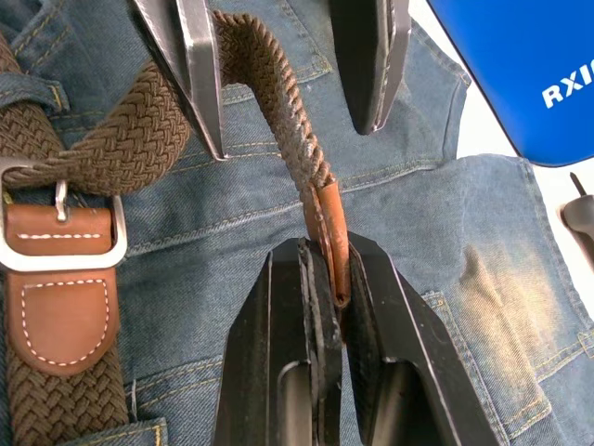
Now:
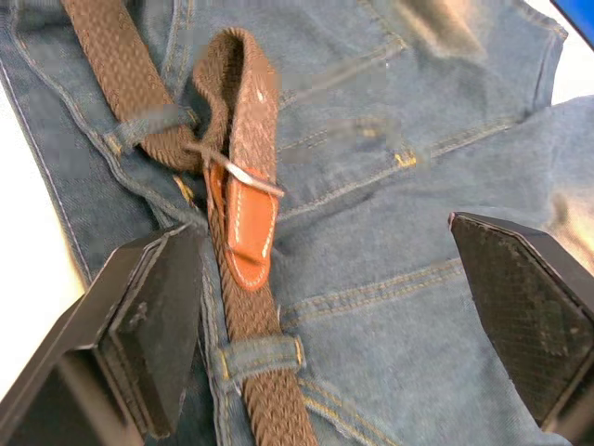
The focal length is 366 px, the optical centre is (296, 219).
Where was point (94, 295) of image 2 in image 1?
on the gripper
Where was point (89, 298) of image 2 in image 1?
on the gripper
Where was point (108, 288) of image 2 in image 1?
on the gripper
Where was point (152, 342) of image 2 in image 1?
on the gripper
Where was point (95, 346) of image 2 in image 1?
on the gripper
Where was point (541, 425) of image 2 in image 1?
on the gripper
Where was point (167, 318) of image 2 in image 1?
on the gripper
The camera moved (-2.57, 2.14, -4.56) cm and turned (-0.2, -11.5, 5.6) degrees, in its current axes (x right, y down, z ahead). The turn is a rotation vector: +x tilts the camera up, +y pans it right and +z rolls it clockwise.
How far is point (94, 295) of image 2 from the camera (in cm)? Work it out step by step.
Match in image 1: it moves with the camera, so can't triangulate
Depth by eye ≈ 6.3 cm
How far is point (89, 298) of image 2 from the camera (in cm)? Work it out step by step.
Match in image 1: it moves with the camera, so can't triangulate
Depth by eye ≈ 6.2 cm
